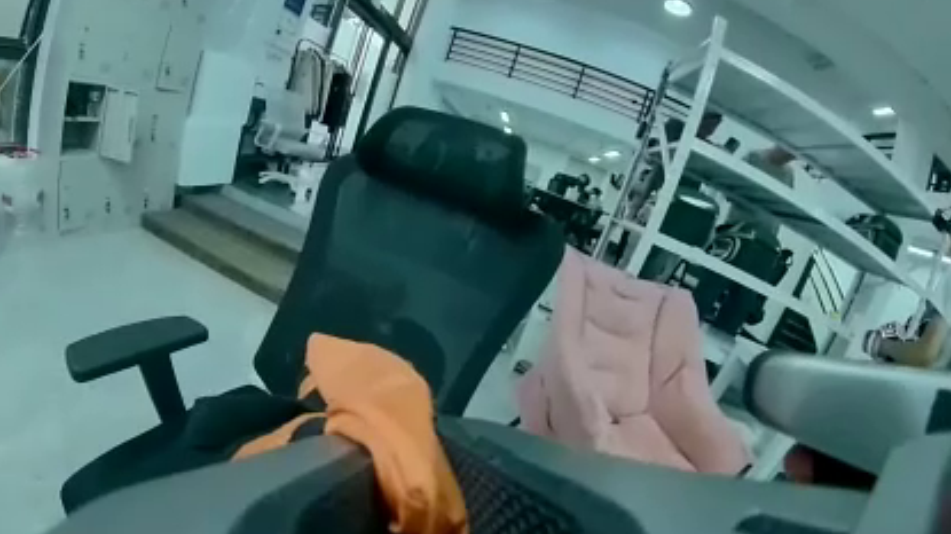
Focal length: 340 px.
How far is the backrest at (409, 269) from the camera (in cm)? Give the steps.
Real size ~ 47.2 cm
Edge pixels: (308, 230), (524, 313)
Size in pixels = sqrt((524 - 308)**2 + (313 - 230)**2) = 231 px
Depth = focal length * real size / size in pixels = 340 * 47.2 / 231 = 69.5 cm
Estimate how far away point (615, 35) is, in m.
4.877
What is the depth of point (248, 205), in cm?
254.0
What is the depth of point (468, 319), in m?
0.632
